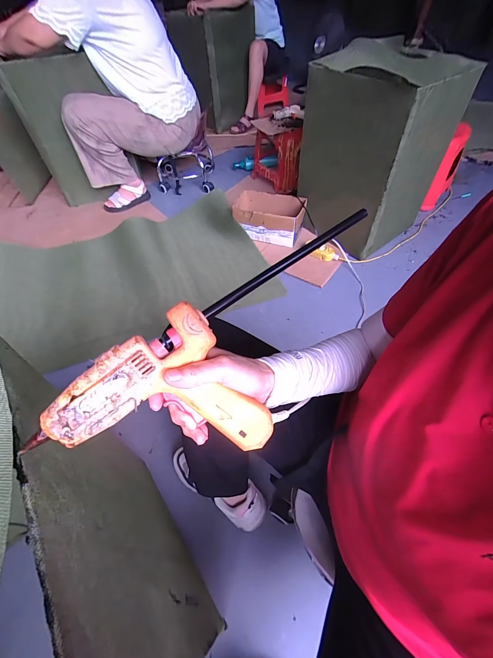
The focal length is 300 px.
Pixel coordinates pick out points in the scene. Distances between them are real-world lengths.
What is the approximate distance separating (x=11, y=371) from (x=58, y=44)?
136.8 centimetres

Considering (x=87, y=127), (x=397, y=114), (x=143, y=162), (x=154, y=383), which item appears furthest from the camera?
(x=143, y=162)

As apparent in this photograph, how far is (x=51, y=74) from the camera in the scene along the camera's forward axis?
1197mm

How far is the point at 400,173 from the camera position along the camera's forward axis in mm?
982

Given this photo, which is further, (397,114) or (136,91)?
(136,91)

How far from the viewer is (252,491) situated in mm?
632

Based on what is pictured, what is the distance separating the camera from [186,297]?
1160 millimetres

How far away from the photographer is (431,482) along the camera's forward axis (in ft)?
0.763

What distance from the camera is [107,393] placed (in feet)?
0.818

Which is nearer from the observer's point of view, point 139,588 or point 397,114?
point 139,588

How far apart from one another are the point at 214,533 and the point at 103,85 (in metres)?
1.655

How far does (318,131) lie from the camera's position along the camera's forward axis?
3.556 ft

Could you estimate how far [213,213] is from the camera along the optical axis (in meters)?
1.349

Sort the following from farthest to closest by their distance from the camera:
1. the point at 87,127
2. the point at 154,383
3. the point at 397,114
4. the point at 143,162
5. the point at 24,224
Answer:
the point at 143,162, the point at 24,224, the point at 87,127, the point at 397,114, the point at 154,383

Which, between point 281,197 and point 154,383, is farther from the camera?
point 281,197

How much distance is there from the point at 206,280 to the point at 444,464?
107.0cm

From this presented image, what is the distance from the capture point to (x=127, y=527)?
38.4cm

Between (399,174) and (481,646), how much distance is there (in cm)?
112.7

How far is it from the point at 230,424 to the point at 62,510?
16.3 centimetres

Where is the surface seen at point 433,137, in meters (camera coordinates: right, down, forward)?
(0.625, -0.633, 0.996)

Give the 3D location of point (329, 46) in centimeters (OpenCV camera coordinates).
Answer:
(56.7, -190.6, 207.5)

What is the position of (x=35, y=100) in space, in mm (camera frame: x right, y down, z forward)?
(-852, -920, 1259)

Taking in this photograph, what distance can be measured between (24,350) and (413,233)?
158.4 centimetres
